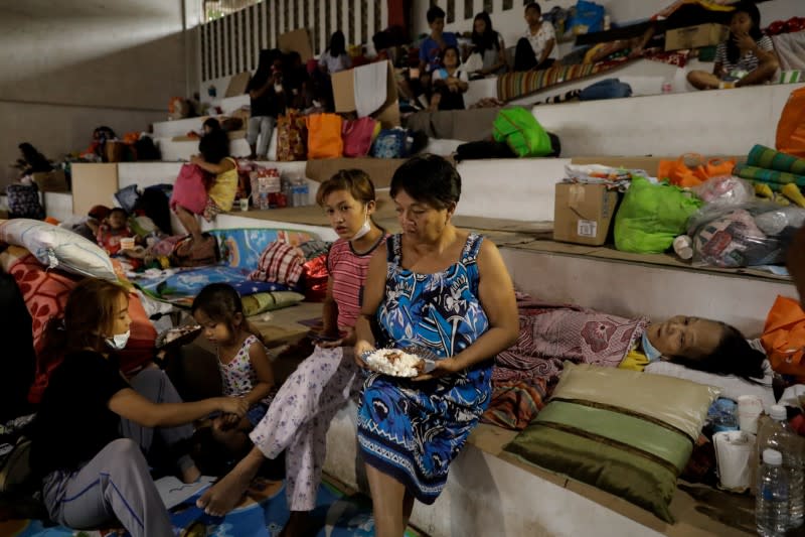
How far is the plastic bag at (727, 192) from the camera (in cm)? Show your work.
Opposite edges: (693, 192), (753, 188)
Actual span ~ 28.9 cm
Apparent span = sqrt((753 - 693)**2 + (192 - 188)**2) = 60 px
Focal length ~ 590 px
Depth = focal length * actual span / apparent span = 590 * 28.9 / 60 = 284.2 cm
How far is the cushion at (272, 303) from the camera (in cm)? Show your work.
Opposite edges: (243, 309), (303, 295)
Actual span ~ 36.4 cm
Apparent span = sqrt((303 - 243)**2 + (309 - 295)**2) = 62 px
Depth = focal length * actual span / apparent span = 590 * 36.4 / 62 = 346.4 cm
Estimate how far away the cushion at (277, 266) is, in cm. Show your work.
Opposite edges: (258, 259), (303, 270)
Actual span ~ 29.6 cm
Apparent span = sqrt((303 - 258)**2 + (270 - 259)**2) = 46 px
Depth = focal length * actual span / apparent span = 590 * 29.6 / 46 = 379.7 cm
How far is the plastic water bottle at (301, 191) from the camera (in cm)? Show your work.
Opposite edges: (300, 178), (300, 206)
Actual span ~ 27.0 cm
Apparent span = 206 - 178 = 28 px
Depth = focal length * actual span / apparent span = 590 * 27.0 / 28 = 568.9 cm
